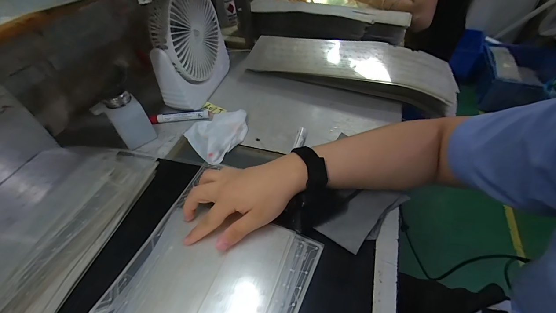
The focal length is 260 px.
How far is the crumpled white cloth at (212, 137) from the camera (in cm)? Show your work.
Endpoints: (198, 154), (244, 110)
Real size ≈ 11.5 cm
Apparent size = √((244 - 198)² + (154 - 110)²) = 64 px
Depth = focal length × real size / apparent size = 260 × 11.5 / 64 = 46.7 cm
